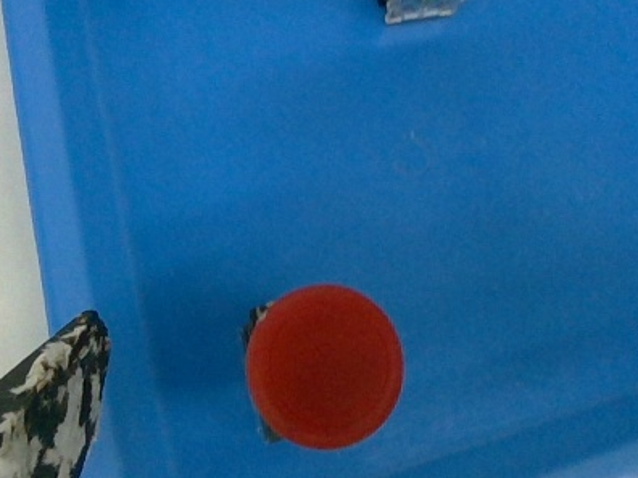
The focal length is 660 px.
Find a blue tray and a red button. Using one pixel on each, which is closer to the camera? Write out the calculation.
Blue tray: pixel (553, 156), depth: about 26.9 cm
Red button: pixel (323, 353), depth: about 15.7 cm
Comparison: 15.7 < 26.9
Answer: red button
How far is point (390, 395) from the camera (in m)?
0.16
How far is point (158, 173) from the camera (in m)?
0.24
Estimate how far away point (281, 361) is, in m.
0.15
